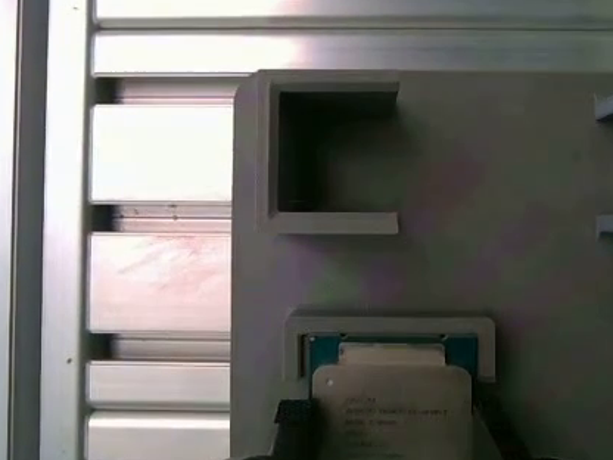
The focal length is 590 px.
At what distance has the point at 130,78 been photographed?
0.188m

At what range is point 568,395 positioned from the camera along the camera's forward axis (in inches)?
6.60

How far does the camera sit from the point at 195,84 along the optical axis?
0.608ft

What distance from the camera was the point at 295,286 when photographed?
17.4cm

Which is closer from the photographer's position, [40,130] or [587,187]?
[587,187]

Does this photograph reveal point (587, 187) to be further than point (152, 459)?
No

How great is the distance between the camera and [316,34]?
17.9 centimetres

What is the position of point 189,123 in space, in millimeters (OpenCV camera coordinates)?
(-36, -33, 184)

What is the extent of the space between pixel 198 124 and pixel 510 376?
0.396 feet

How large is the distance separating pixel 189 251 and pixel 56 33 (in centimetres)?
8.1

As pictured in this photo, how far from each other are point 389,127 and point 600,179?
6.4 cm

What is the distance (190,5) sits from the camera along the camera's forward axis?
0.602 ft

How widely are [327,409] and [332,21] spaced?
11.4 cm

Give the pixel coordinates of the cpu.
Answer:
(389,443)

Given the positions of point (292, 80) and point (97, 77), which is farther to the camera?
point (97, 77)

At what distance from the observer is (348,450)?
0.156 m

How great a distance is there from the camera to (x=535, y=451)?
16.8 centimetres

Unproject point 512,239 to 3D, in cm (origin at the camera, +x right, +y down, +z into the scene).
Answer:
(6.0, 0.3, 16.8)
